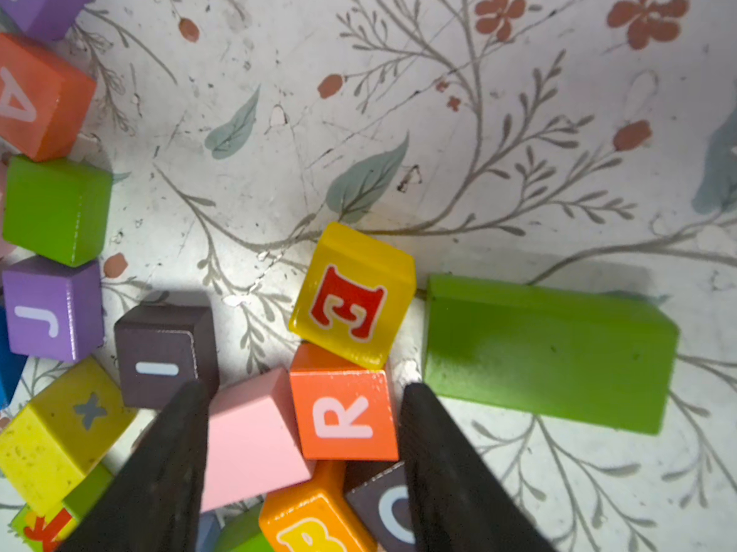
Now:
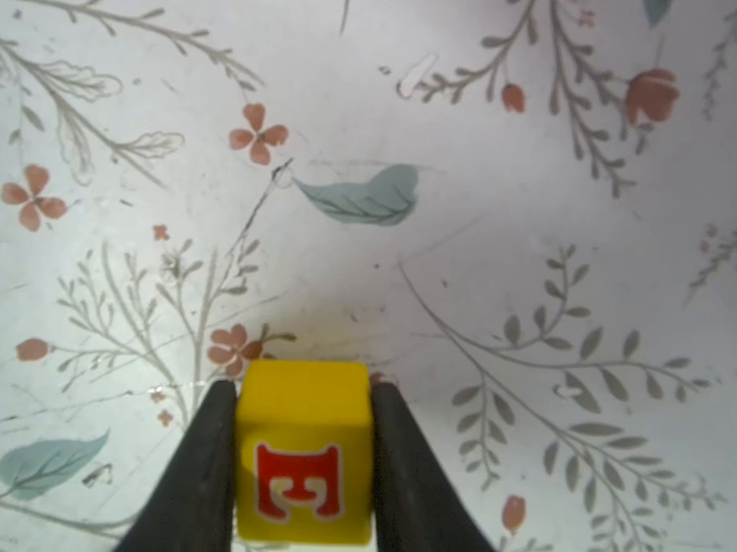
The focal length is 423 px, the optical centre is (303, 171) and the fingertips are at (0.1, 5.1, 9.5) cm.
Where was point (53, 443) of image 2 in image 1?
[365, 163]
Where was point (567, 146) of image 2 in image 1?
out of view
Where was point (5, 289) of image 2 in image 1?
[298, 43]
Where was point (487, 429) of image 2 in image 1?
out of view
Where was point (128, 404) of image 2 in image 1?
[418, 103]
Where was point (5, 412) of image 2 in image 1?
[322, 148]
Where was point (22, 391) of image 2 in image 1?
[330, 125]
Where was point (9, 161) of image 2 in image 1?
out of view
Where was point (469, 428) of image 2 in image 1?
out of view
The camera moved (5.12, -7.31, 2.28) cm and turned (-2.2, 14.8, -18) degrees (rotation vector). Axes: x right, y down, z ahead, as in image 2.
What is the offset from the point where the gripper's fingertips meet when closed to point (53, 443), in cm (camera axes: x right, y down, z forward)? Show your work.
Same point in image 1: (365, 163)
Lens distortion: small
With the camera's turn undone = (365, 163) rotated by (2.2, -14.8, 18) degrees = (259, 149)
Disparity in y = 149 − 443 = -294 px
Pixels from centre = 149 − 171 = -22 px
Depth = (focal length × move down − pixels from centre × move ahead) ÷ disparity = (423 × (-7.31) − (-22) × 2.28) ÷ (-294) = (-3092.13 − (-50.16)) ÷ (-294) = -3041.97 ÷ (-294) = 10.3 cm
Right of the camera ≈ -6.1 cm
Down from the camera ≈ 6.2 cm
From the fingertips = (right, down, depth) − fingertips = (-6.1, 6.2, 10.3) − (0.1, 5.1, 9.5) = (-6.2, 1.1, 0.8) cm
Between the fingers? no
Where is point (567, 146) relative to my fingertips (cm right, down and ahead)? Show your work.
Same point in image 1: out of view, so can't triangulate
Depth by eye ≈ 9.7 cm
Right of the camera = (x − centre x) × depth ÷ focal length = (567 − 303) × 9.7 ÷ 423 = 6.1 cm
Down from the camera = (y − centre y) × depth ÷ focal length = (146 − 171) × 9.7 ÷ 423 = -0.6 cm
From the fingertips = (right, down, depth) − fingertips = (6.1, -0.6, 9.7) − (0.1, 5.1, 9.5) = (6.0, -5.7, 0.2) cm
Between the fingers? no
